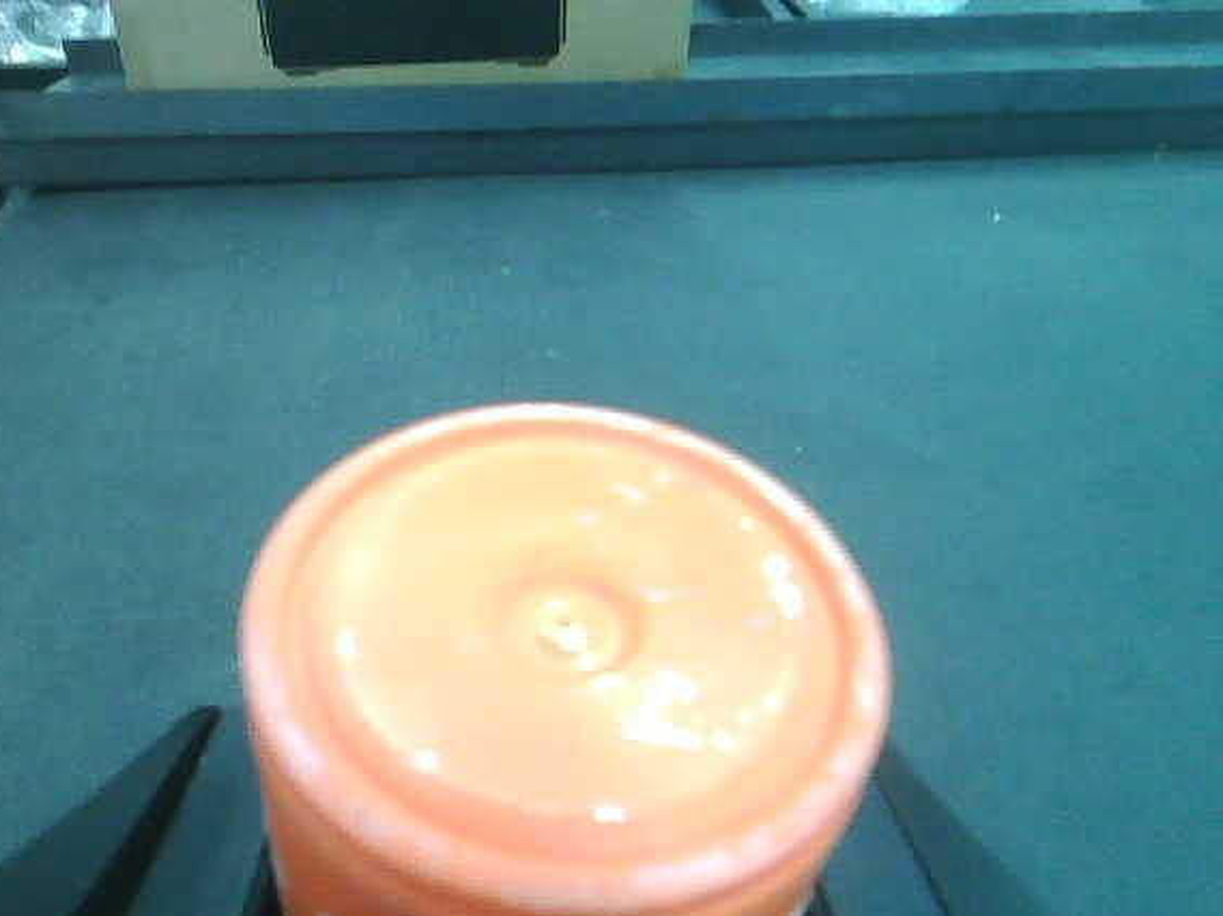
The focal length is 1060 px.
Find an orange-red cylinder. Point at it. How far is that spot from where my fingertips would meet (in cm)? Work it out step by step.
Where the fingertips would meet: at (516, 733), depth: about 12.0 cm
Orange-red cylinder: at (568, 689), depth: about 8.3 cm
Forward = object depth - fingertip depth = 8.3 - 12.0 = -3.7 cm
Right of the fingertips: about 0.4 cm
Down from the fingertips: about -1.3 cm
Straight-line distance = sqrt(forward^2 + right^2 + down^2) = sqrt((-3.7)^2 + 0.4^2 + (-1.3)^2) = 3.9 cm
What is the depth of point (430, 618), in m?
0.088
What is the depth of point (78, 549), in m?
0.562
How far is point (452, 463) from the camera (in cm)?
10.1
